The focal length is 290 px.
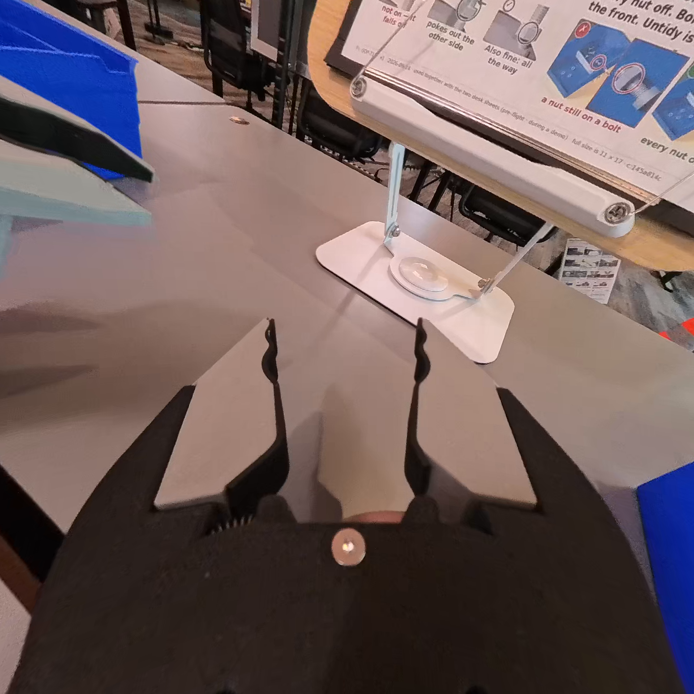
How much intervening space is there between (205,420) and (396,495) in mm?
144

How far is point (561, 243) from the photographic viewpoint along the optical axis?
2.919 meters

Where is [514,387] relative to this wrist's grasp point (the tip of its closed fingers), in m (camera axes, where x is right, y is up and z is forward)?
(0.160, -0.053, 0.124)

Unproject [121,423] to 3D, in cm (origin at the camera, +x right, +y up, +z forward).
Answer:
(-12.8, -4.4, 16.6)

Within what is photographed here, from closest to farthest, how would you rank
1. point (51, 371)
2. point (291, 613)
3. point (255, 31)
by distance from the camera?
1. point (291, 613)
2. point (51, 371)
3. point (255, 31)

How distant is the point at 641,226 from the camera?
0.593ft

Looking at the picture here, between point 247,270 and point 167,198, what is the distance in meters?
0.144

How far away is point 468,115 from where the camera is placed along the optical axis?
7.82 inches

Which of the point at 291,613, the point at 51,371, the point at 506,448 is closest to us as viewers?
the point at 291,613

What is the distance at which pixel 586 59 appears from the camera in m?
0.173

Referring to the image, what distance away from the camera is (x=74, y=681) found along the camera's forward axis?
0.121ft

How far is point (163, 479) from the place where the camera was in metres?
0.064

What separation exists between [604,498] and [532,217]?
173.6cm

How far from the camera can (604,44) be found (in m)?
0.169

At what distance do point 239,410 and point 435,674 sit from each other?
65mm

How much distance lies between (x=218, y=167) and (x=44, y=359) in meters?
0.346

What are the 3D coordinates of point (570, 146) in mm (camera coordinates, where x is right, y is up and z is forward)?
(140, 126, 183)

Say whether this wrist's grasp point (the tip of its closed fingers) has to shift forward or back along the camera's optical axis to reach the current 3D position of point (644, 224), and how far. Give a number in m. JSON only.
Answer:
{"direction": "forward", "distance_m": 0.027}

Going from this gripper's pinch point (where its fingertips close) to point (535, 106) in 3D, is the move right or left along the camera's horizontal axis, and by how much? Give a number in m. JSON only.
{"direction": "right", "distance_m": 0.121}

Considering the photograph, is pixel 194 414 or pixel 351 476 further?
pixel 351 476

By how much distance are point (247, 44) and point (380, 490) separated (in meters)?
3.172

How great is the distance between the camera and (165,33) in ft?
13.416

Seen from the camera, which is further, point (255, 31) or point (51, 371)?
point (255, 31)

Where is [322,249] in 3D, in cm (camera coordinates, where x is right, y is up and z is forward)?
(-2.8, 11.2, 33.5)

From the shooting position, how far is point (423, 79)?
0.205 meters

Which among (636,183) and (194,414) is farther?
(636,183)

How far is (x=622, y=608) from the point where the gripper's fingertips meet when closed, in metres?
0.128
